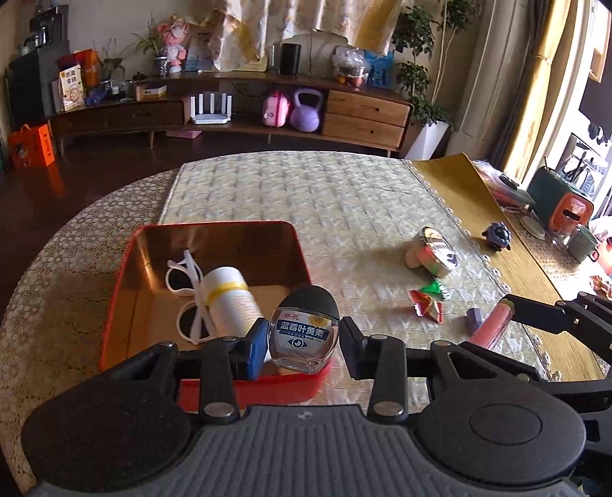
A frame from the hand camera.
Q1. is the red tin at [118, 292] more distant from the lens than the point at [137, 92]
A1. No.

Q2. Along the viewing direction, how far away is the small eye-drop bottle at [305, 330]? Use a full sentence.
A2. The z-distance from the camera to the small eye-drop bottle at [305, 330] is 14.5 cm.

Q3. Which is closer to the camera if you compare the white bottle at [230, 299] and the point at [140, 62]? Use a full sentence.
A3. Between the white bottle at [230, 299] and the point at [140, 62], the one closer to the camera is the white bottle at [230, 299].

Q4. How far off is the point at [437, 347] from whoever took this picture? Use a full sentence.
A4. The z-distance from the camera to the point at [437, 347] is 9.1 cm.

